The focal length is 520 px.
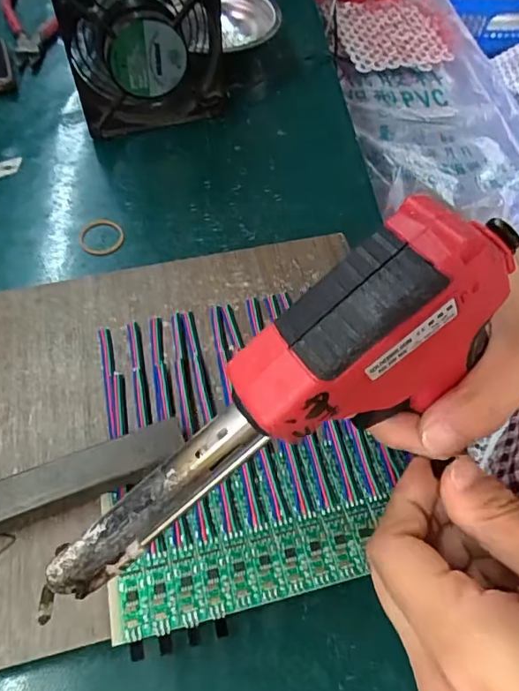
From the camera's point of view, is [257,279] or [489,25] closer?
[257,279]

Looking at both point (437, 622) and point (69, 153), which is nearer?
point (437, 622)

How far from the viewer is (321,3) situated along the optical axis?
3.656 ft

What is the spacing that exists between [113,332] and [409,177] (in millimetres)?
690

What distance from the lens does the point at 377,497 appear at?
0.255 m

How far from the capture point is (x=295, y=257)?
0.336 m

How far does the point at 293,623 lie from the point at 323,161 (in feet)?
1.126

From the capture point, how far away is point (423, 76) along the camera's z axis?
1.045 meters

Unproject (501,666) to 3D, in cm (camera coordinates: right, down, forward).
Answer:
(6.4, 8.4, 13.9)

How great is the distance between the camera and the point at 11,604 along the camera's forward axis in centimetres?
22.9

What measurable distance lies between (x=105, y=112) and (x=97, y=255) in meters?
0.136

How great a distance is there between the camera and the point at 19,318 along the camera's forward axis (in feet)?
1.001

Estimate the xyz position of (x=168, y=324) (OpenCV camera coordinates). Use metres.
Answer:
(-0.054, -0.013, 0.304)

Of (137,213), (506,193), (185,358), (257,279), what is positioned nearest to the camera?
(185,358)

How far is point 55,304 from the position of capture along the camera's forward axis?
0.310m

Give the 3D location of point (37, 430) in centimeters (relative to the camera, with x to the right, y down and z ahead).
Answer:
(-11.6, 4.4, 27.0)

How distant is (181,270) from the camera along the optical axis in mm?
324

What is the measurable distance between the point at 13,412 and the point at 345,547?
0.600ft

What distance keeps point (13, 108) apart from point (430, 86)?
87.1 centimetres

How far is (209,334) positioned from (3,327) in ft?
0.396

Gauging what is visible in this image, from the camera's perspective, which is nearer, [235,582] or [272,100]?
[235,582]

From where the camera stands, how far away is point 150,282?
0.320 m

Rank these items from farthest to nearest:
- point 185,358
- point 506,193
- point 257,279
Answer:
point 506,193 > point 257,279 > point 185,358
